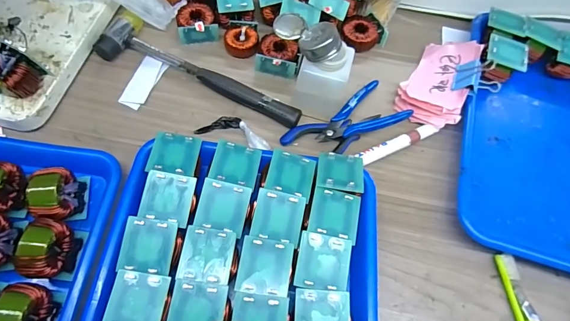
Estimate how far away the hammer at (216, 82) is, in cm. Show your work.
Edges: (109, 22), (290, 128)
Real size parallel to the image plane ≈ 25.7 cm
Apparent size = √((290 − 109)² + (128 − 22)²) = 210 px
Focal length ≈ 370 px
Depth = focal length × real size / apparent size = 370 × 25.7 / 210 = 45.3 cm
